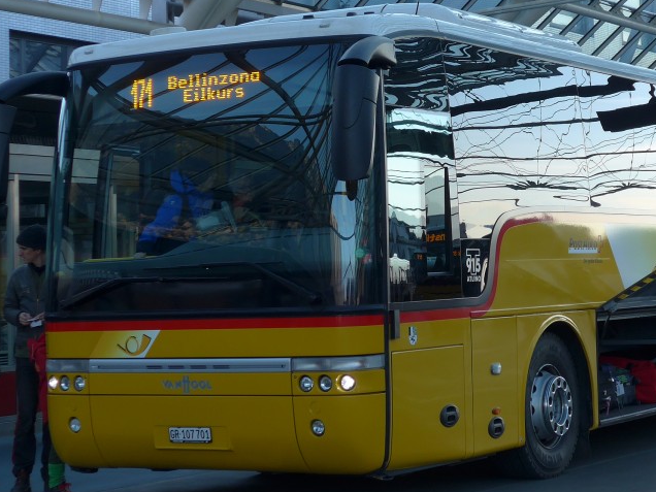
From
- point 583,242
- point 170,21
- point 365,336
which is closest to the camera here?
point 365,336

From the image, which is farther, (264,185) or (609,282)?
(609,282)

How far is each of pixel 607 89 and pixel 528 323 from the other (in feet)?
8.17

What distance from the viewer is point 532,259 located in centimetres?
1090

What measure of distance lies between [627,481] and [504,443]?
1.06 metres

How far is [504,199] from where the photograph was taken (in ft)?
34.7

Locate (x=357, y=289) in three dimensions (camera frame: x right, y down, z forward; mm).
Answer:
(172, 253, 9160)

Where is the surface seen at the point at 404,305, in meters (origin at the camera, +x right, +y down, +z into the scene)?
(0.46, 0.36, 9.39)

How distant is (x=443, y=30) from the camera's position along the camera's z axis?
33.5 ft

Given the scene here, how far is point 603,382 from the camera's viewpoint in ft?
40.0

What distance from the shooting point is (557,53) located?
11.7 meters

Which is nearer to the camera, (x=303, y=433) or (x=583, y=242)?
(x=303, y=433)

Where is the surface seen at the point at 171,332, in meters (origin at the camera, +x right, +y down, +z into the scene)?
(-0.94, 0.52, 9.59)

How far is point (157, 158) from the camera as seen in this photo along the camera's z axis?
32.2ft

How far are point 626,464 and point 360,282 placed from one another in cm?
371

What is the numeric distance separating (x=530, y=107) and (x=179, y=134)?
2.75m

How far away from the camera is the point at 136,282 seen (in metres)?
9.72

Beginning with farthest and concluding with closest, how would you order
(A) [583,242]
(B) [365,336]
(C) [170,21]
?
(C) [170,21] → (A) [583,242] → (B) [365,336]

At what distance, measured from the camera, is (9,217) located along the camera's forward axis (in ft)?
51.3

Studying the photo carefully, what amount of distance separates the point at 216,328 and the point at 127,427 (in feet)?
3.08

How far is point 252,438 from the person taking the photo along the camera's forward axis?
937cm

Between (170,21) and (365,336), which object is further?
(170,21)

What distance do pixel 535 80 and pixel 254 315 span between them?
3229 millimetres
